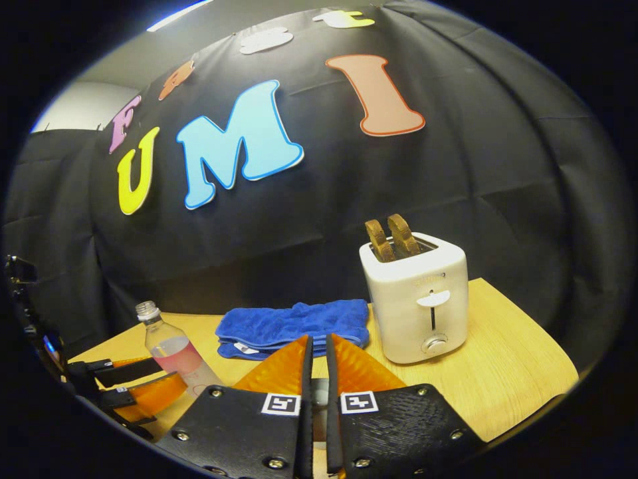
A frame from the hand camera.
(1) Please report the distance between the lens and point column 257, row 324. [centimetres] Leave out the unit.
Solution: 42.7
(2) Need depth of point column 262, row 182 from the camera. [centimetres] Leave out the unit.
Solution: 45.1
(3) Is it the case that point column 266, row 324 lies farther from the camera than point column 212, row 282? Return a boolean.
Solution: False
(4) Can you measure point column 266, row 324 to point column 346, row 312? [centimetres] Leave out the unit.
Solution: 17.5
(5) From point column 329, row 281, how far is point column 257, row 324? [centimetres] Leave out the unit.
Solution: 20.0
